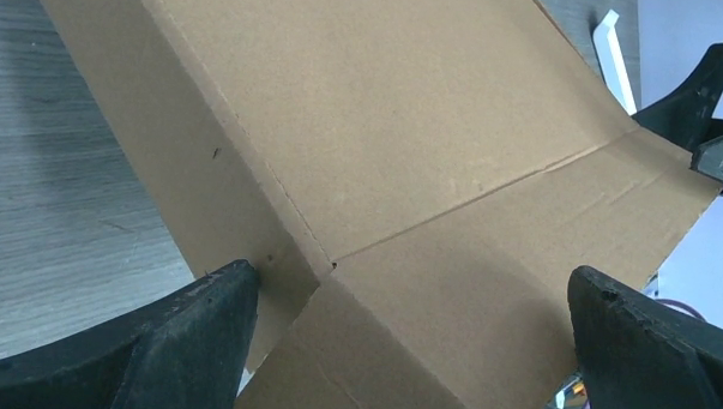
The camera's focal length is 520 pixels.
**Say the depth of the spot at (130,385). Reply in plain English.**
The distance from the camera to the spot at (130,385) is 8.6 centimeters.

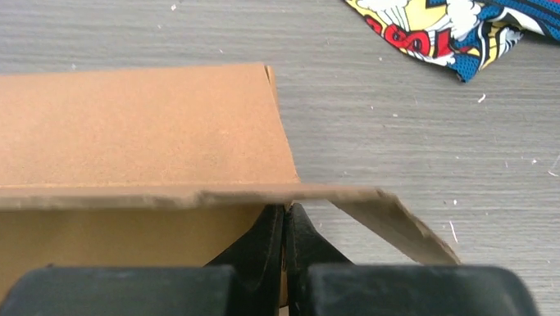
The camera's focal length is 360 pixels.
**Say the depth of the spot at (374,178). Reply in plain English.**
The distance from the camera to the spot at (374,178) is 29.4 centimeters.

